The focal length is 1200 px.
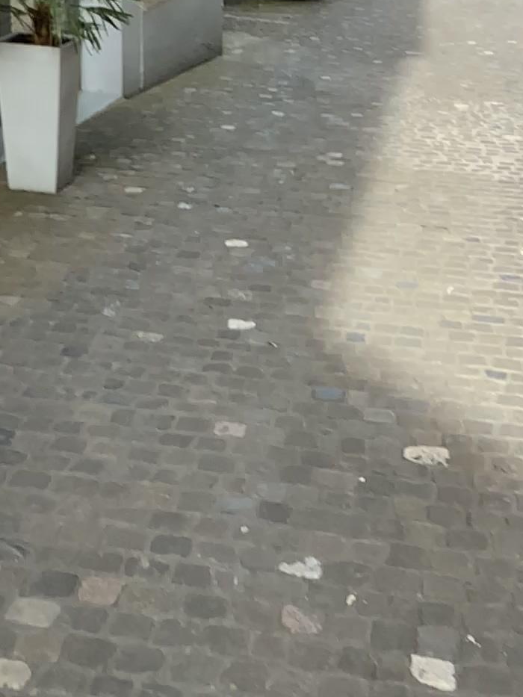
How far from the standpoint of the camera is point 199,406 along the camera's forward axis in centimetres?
362

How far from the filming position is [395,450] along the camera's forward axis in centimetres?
344

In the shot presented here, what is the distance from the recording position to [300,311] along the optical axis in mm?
4403

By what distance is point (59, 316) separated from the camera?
4203 millimetres

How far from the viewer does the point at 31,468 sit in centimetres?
320

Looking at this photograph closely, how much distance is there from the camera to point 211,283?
15.2 ft

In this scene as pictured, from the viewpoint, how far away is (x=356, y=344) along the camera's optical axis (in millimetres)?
4145

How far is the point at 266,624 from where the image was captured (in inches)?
104

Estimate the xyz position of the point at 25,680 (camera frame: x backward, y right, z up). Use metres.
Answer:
(-2.42, -0.47, -0.65)

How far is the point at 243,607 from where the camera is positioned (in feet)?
8.87

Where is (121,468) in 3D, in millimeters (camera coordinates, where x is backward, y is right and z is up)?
(-3234, -376, -317)
